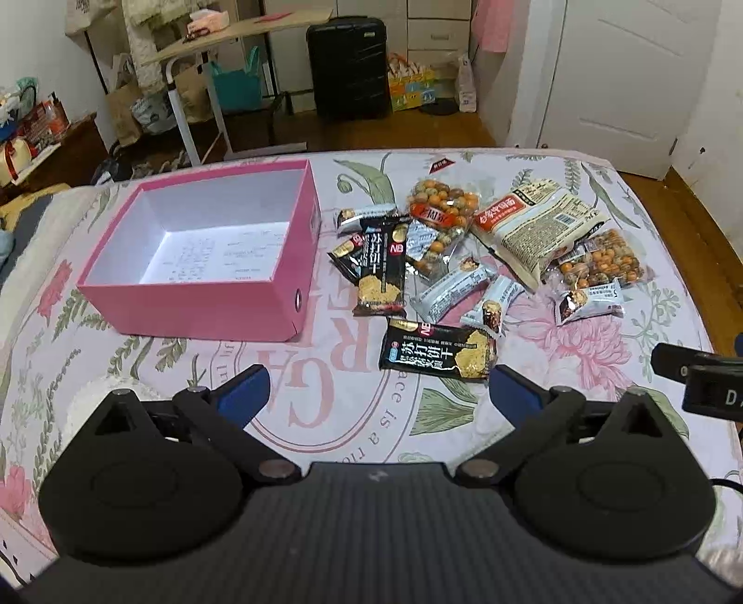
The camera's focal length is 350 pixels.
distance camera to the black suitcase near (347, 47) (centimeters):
128.5
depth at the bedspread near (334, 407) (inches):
13.2
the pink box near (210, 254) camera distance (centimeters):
47.7
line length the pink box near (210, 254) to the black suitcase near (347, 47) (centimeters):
131.4
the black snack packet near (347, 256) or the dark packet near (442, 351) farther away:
black snack packet
